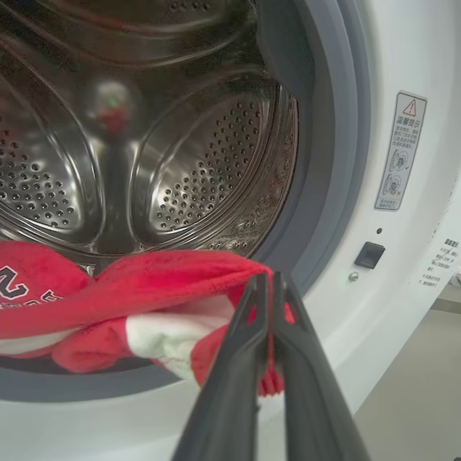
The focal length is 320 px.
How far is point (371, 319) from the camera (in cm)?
27.7
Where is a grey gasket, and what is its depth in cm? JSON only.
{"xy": [335, 165], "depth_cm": 20.2}
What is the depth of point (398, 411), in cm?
79.4
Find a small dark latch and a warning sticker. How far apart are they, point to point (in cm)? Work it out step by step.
Small dark latch: at (367, 254), depth ~ 25.1 cm
Warning sticker: at (400, 152), depth ~ 21.6 cm
Difference across the image ~ 7.2 cm
Depth difference = 25.1 - 21.6 = 3.5 cm
Distance = sqrt(difference across the image**2 + depth difference**2) = sqrt(7.2**2 + 3.5**2) = 8.0 cm
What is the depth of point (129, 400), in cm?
24.0
